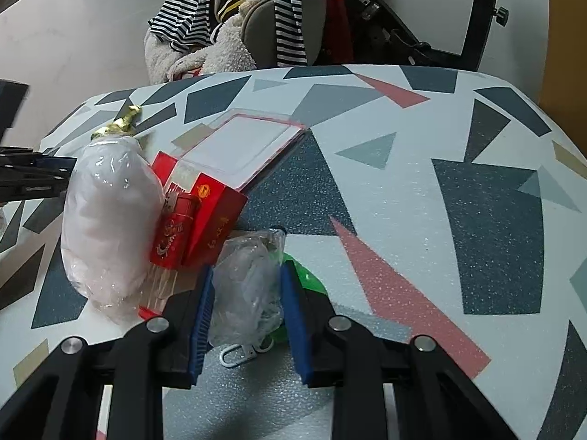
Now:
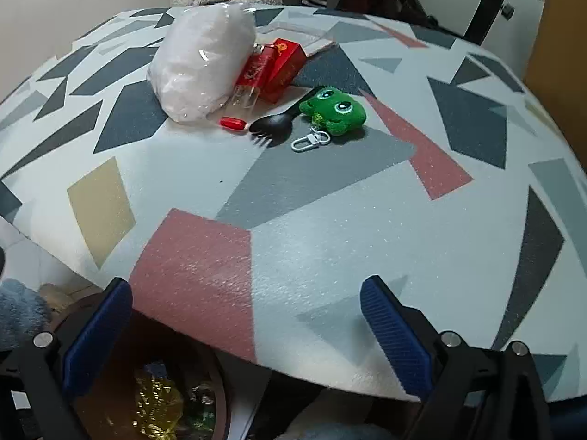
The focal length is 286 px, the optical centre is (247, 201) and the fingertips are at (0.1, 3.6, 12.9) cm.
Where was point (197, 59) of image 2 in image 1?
[84, 247]
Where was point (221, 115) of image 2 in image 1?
[139, 301]
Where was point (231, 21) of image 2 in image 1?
[109, 192]
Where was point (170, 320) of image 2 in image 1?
out of view
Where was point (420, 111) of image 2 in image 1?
[421, 243]
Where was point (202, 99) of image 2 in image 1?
[108, 291]
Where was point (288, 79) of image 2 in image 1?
[222, 236]
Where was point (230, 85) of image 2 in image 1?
[140, 263]
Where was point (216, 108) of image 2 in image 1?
[133, 290]
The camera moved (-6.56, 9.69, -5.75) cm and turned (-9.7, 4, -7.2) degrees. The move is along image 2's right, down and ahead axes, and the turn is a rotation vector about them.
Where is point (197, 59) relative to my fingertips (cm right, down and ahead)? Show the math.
Same point in image 1: (84, 247)
Lens distortion: too large to triangulate
Depth by eye ≈ 19.4 cm
Right of the camera ≈ -3.8 cm
Down from the camera ≈ -10.7 cm
From the fingertips = (right, down, depth) − fingertips = (-3.8, -10.7, 19.4) − (0.1, 3.6, 12.9) = (-3.9, -14.3, 6.5) cm
Between the fingers? no
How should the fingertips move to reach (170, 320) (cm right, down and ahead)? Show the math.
Same point in image 1: out of view, so can't triangulate
Depth by eye ≈ 14.2 cm
Right of the camera ≈ -4.2 cm
Down from the camera ≈ 6.5 cm
From the fingertips = (right, down, depth) − fingertips = (-4.2, 6.5, 14.2) − (0.1, 3.6, 12.9) = (-4.3, 2.9, 1.3) cm
Between the fingers? no
